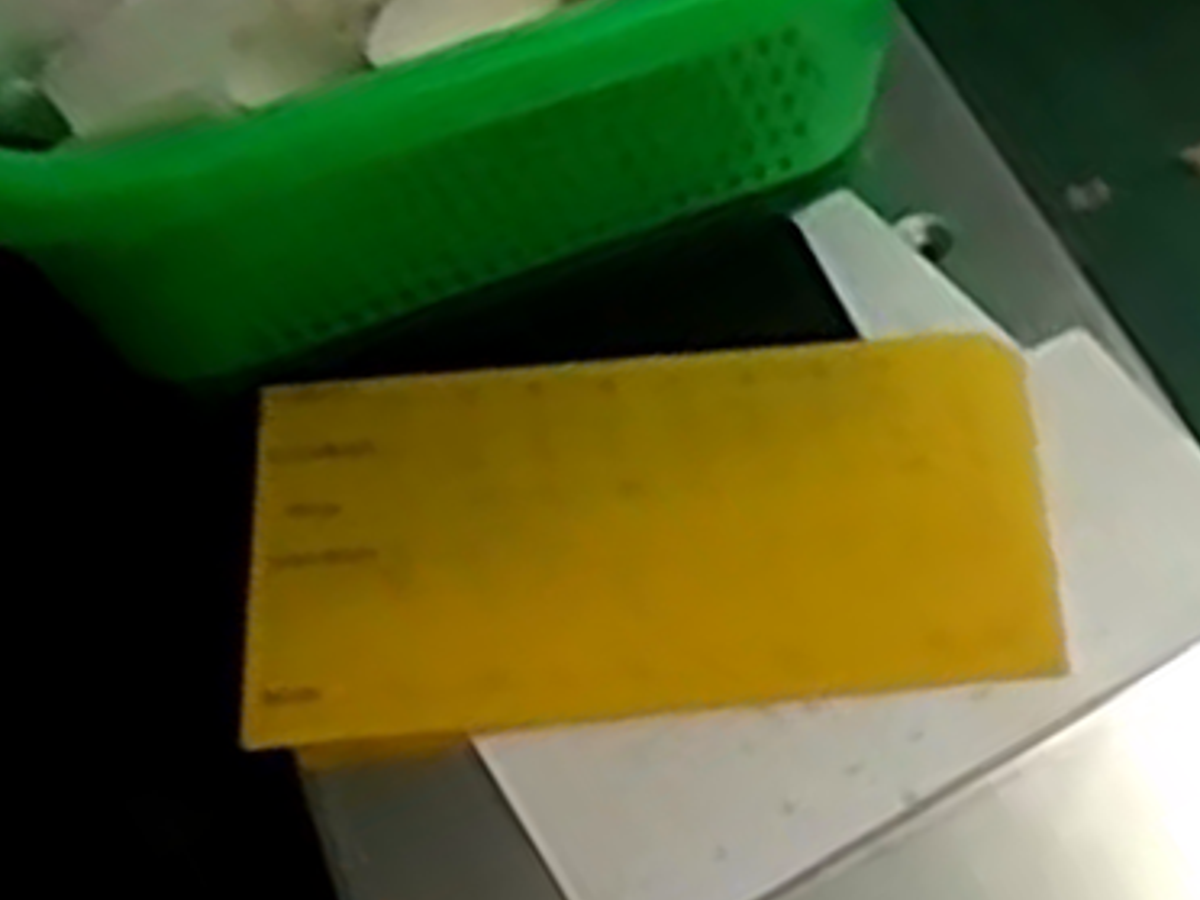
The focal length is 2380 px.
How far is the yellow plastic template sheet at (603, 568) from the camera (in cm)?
58.8
